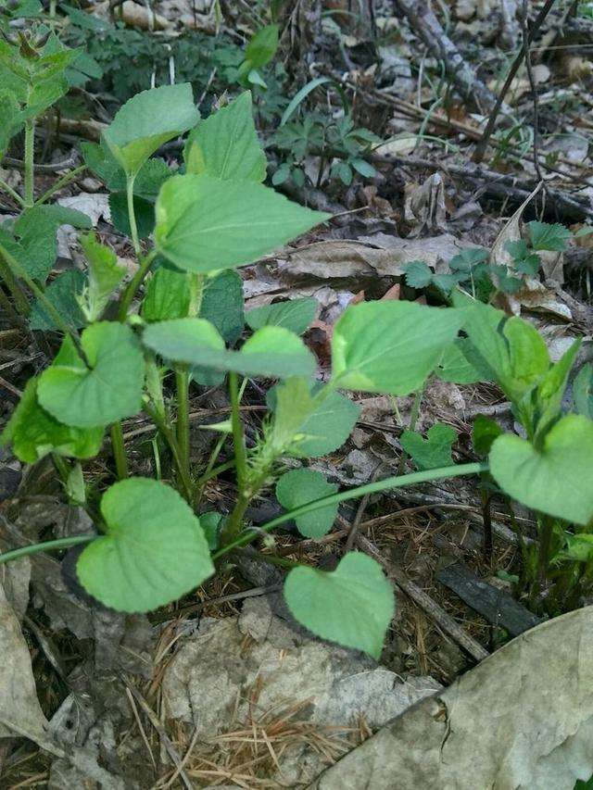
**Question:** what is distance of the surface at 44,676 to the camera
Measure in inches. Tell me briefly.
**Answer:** Approximately 16.3 inches.

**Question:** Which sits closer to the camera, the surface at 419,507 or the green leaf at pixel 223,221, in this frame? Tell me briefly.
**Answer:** The nearer one is the green leaf at pixel 223,221.

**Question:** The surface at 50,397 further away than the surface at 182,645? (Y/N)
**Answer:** N

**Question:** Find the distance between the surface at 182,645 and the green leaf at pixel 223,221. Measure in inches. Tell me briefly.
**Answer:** Looks like 6.7 inches.

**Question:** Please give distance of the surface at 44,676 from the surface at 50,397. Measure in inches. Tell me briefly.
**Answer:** About 5.0 inches.

